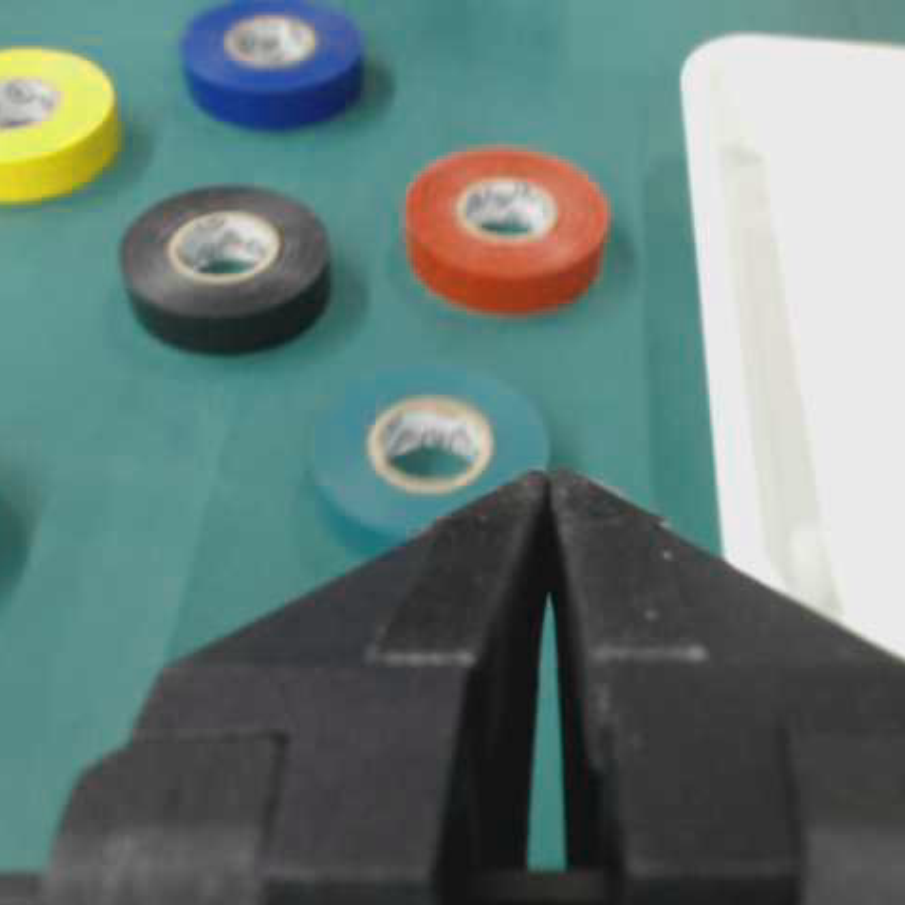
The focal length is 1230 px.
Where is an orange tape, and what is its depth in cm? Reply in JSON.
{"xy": [505, 222], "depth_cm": 46.8}
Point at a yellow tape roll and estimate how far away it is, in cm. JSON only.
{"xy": [33, 112], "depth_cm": 48.0}
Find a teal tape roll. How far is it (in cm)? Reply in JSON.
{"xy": [420, 441], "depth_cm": 38.9}
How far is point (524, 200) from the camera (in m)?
0.459
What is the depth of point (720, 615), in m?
0.100
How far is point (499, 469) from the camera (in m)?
0.365
